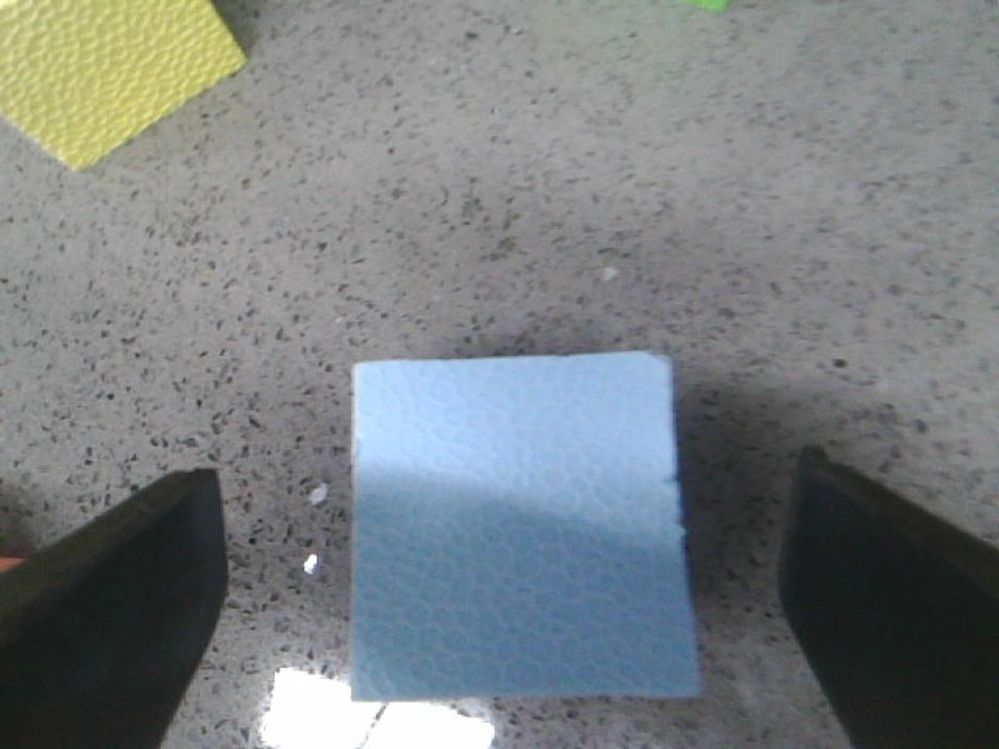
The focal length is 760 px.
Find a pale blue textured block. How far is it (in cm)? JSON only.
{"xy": [522, 565], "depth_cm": 13.4}
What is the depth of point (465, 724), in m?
0.184
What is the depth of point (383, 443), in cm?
14.0
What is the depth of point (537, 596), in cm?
13.3
